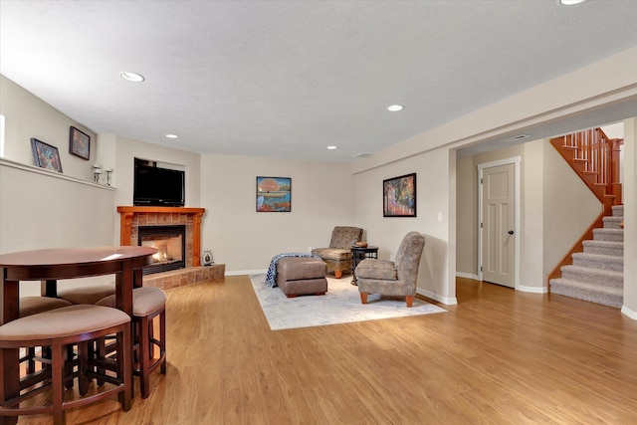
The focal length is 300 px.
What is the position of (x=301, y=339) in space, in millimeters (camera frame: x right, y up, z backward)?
(-168, -1228, -2932)

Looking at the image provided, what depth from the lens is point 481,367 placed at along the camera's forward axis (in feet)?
7.76

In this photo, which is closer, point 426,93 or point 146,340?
point 146,340

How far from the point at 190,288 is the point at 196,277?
1.21 feet

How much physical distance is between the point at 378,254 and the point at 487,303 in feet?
6.94

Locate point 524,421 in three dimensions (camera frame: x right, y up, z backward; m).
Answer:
(1.18, -1.20, -1.74)

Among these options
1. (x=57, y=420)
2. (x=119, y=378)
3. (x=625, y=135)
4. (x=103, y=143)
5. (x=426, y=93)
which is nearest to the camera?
(x=57, y=420)

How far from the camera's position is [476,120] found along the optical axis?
354cm

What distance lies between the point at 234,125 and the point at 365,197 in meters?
3.42

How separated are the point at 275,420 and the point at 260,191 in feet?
16.6

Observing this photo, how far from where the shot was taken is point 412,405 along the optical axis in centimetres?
191

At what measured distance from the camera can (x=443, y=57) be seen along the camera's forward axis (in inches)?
92.4

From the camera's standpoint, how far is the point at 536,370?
2.32m

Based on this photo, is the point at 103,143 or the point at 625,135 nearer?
the point at 625,135

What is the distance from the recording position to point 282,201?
6.62 m

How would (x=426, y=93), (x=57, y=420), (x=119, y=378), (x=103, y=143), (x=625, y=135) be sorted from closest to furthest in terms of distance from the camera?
(x=57, y=420) < (x=119, y=378) < (x=426, y=93) < (x=625, y=135) < (x=103, y=143)

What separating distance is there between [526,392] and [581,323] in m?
2.02

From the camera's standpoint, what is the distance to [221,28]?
1987mm

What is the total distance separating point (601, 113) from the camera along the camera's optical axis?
9.95ft

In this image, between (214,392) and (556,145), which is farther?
(556,145)

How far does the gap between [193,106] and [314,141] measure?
6.93 ft

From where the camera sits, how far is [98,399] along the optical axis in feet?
5.52

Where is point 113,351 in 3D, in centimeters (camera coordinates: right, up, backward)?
(-161, -110, -240)
